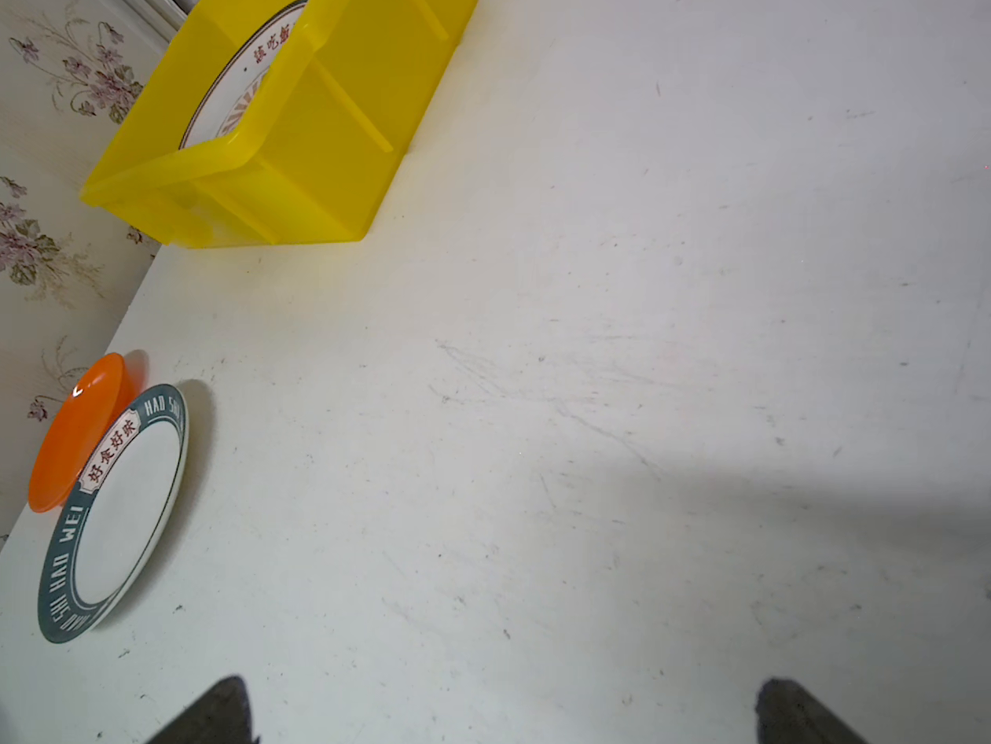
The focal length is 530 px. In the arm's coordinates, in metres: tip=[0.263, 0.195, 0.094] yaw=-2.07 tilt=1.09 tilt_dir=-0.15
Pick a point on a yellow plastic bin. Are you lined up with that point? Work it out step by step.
Yellow plastic bin: pixel (235, 160)
Spot straight below the gripper: (656, 712)
Gap right in the picture ≈ -0.171 m
Gap up in the picture ≈ 0.257 m
Picture right, in the arm's axes = (cos(yaw), sin(yaw)) = (cos(-2.07), sin(-2.07)) = (-0.479, -0.878)
Picture up, in the arm's axes = (-sin(yaw), cos(yaw)) = (0.878, -0.479)
Move = gap right × picture right + gap up × picture up = -0.171 × (-0.479, -0.878) + 0.257 × (0.878, -0.479) = (0.308, 0.027) m
New position = tip + move = (0.263, 0.195) + (0.308, 0.027) = (0.571, 0.222) m
Distance to move = √(0.308² + 0.027²) = 0.309 m
Lined up (within 0.02 m)? 0.309 ≥ 0.02, so no
